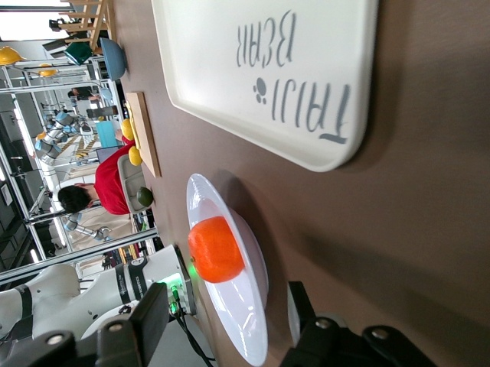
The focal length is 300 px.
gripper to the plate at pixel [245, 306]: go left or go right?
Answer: right
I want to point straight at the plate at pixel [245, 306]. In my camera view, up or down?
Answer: down
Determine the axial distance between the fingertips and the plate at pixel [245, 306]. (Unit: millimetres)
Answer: around 179 millimeters
